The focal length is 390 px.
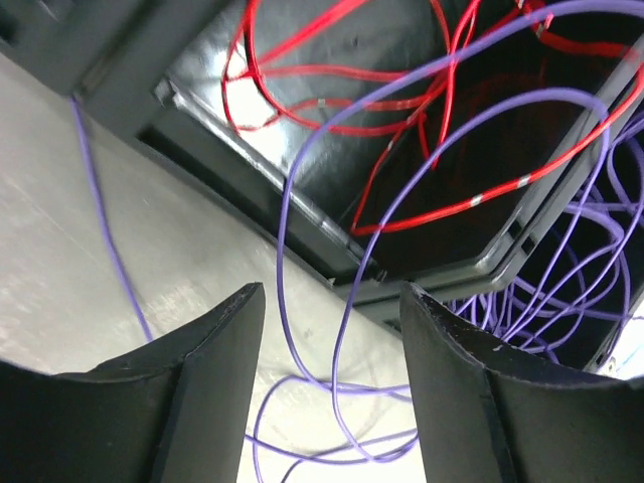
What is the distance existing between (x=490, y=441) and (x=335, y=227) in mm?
90

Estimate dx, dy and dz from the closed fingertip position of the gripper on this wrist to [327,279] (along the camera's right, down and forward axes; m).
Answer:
(-0.001, -0.004, 0.010)

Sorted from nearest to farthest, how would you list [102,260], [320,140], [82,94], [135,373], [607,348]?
1. [135,373]
2. [82,94]
3. [102,260]
4. [320,140]
5. [607,348]

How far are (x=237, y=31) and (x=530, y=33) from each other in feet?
0.415

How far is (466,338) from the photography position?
3.55 inches

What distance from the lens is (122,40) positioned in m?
0.087

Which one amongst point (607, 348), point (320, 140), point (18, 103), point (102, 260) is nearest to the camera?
point (18, 103)

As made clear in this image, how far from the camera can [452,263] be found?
13.5 centimetres

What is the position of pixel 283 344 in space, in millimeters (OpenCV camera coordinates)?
(-22, 52, 200)

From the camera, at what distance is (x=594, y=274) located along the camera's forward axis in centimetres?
21.0

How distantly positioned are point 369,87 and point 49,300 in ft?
0.507

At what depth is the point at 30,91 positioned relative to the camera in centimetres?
12.2

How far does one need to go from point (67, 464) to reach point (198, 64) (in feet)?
0.424

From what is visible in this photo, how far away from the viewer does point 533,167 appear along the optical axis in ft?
0.439

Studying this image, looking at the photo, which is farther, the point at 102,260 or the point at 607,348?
the point at 607,348

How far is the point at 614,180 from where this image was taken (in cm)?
20.6

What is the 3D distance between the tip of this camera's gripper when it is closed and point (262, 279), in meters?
0.045

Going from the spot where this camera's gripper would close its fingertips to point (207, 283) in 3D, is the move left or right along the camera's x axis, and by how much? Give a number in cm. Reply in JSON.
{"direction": "left", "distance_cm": 5.3}

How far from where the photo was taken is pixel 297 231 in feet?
0.454

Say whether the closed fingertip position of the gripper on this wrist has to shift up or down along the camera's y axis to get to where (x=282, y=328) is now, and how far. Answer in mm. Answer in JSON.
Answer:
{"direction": "down", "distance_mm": 24}

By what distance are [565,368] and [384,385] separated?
19.1 cm

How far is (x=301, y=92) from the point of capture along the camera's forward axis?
16.1 centimetres

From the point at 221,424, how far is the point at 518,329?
0.170m

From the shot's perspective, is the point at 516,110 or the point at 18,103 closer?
the point at 18,103

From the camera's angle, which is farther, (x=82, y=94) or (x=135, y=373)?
(x=82, y=94)

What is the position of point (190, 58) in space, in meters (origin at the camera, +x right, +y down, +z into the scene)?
(-0.048, -0.064, 0.137)

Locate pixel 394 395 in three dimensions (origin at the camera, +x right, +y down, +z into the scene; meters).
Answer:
(0.044, 0.100, 0.255)
